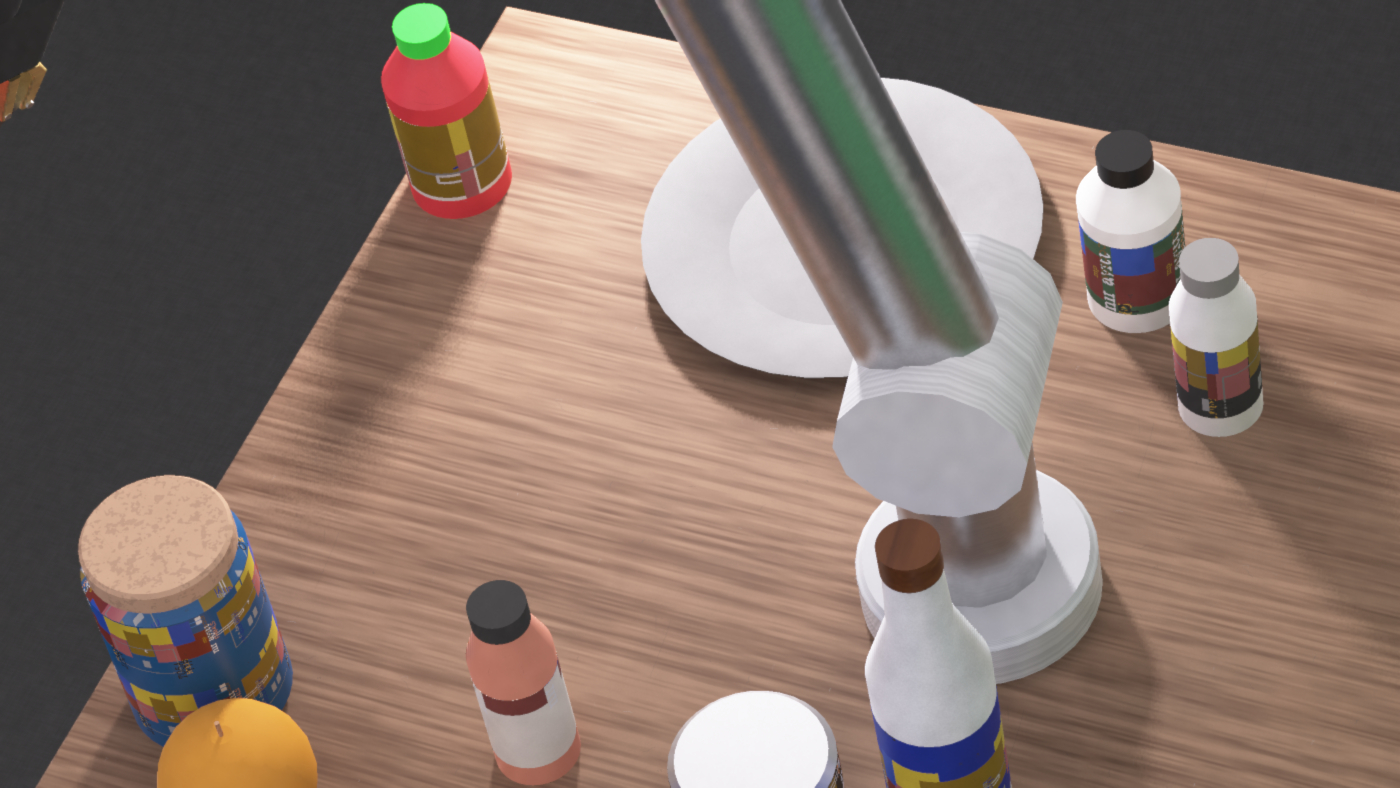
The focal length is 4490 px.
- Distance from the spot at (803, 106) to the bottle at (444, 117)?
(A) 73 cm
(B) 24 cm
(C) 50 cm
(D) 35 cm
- C
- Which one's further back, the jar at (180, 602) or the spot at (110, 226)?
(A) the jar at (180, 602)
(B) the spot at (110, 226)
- B
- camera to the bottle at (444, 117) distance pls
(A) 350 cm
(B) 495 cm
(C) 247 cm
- C
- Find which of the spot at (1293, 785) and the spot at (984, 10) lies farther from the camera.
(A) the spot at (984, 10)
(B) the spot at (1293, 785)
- A
